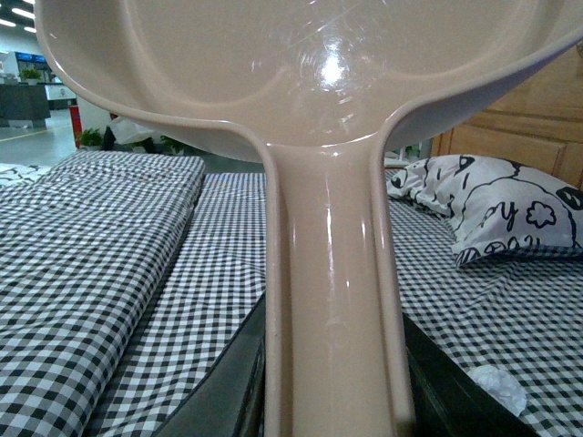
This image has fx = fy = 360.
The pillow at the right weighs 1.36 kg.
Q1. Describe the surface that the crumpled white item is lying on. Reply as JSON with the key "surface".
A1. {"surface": "a black and white checked cloth, like bedding"}

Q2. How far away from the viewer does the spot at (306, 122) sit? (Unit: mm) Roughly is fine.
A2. 157 mm

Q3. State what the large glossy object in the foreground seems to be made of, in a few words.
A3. Smooth, glossy plastic

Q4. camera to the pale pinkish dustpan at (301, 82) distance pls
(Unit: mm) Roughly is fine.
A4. 164 mm

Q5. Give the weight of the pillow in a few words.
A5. 1.36 kg

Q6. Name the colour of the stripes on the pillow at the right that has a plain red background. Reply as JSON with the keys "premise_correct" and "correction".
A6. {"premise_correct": false, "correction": "The pillow's background is white, not red, and it has black markings."}

